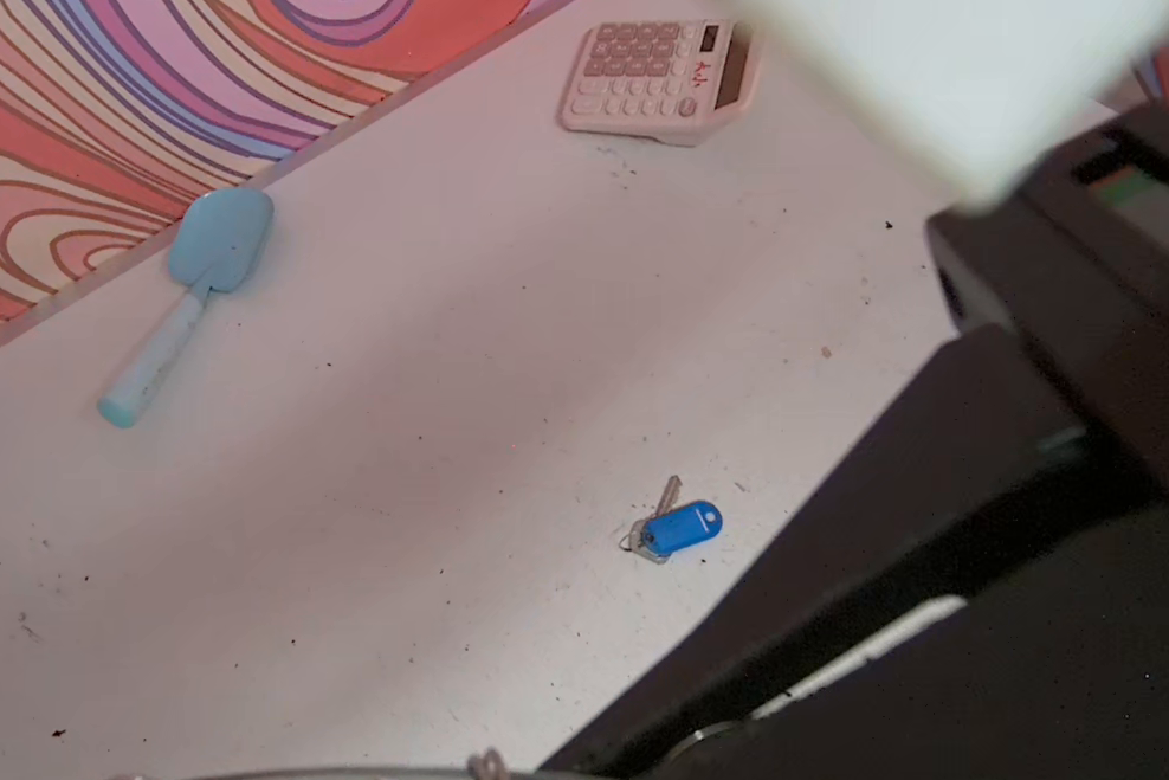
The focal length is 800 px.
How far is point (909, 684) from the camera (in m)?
0.07
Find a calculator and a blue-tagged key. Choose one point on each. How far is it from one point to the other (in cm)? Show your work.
Calculator: at (663, 78), depth ~ 62.1 cm
Blue-tagged key: at (686, 527), depth ~ 45.4 cm
Difference in the image plane ~ 30.6 cm
Depth difference = 62.1 - 45.4 = 16.7 cm
Distance = sqrt(difference in the image plane**2 + depth difference**2) = sqrt(30.6**2 + 16.7**2) = 34.9 cm
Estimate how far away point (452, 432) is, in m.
0.51
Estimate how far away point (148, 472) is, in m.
0.51
